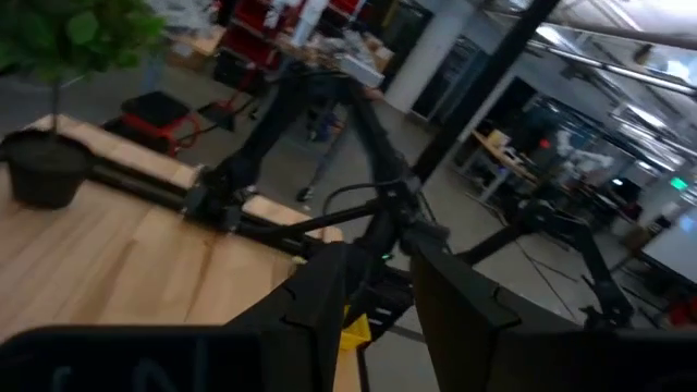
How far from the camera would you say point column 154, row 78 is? about 2.31 metres
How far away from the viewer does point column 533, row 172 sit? about 5.26 metres
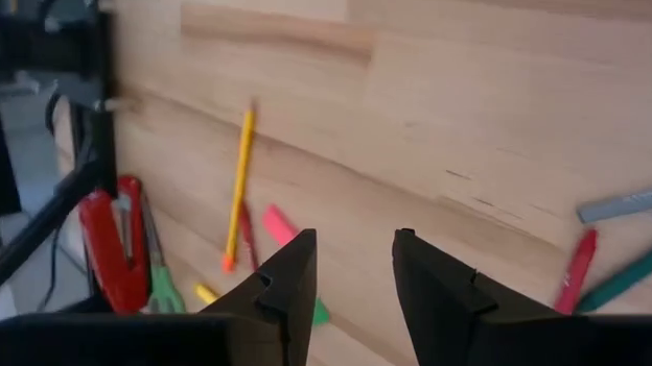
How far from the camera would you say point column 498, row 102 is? about 0.18 metres
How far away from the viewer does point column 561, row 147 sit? about 0.17 metres
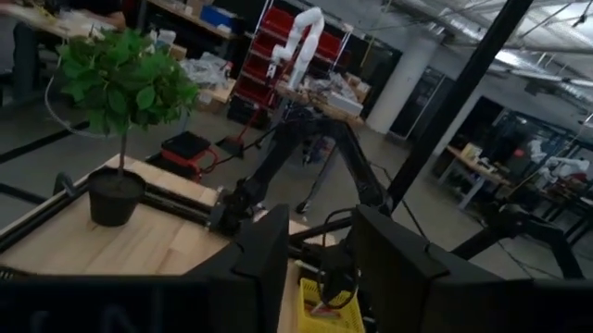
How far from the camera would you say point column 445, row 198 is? about 5.17 metres
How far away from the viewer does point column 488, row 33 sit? about 0.62 metres
